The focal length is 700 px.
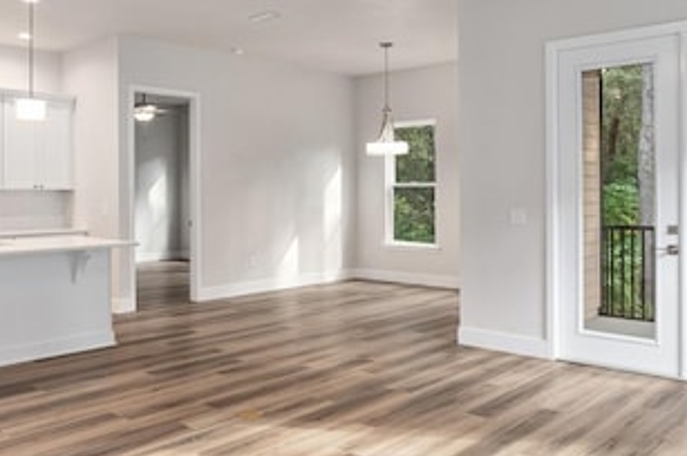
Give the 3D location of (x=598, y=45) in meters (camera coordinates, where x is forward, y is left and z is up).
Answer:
(4.90, -1.81, 1.30)

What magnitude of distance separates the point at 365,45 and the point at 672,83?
406 centimetres

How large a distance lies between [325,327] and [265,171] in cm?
301

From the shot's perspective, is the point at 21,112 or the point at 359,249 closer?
the point at 21,112

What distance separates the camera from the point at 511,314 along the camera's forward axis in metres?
5.50

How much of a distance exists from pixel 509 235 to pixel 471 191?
491 millimetres

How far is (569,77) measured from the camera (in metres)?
5.06

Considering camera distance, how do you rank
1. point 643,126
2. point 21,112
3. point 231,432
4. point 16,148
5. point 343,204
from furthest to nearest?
point 343,204 > point 16,148 > point 21,112 > point 643,126 > point 231,432

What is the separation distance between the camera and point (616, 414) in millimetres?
4020

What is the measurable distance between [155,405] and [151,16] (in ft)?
13.0

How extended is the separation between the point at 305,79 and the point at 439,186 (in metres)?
2.33

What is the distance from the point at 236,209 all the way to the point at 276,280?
116 centimetres

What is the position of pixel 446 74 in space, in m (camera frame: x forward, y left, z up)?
(9.06, -1.35, 2.02)

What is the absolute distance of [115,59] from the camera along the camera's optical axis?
734 centimetres

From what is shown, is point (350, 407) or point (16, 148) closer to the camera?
point (350, 407)

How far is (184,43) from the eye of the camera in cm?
784

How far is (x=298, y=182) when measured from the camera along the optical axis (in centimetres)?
940

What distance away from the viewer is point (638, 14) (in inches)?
184

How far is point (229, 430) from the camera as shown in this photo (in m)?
3.81

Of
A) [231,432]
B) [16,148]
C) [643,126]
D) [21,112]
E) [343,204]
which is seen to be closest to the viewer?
[231,432]

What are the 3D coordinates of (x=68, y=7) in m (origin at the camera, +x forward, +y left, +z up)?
(6.23, 2.51, 2.01)

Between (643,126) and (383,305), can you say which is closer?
(643,126)

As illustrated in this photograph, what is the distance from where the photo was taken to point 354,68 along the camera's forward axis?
9.48 meters
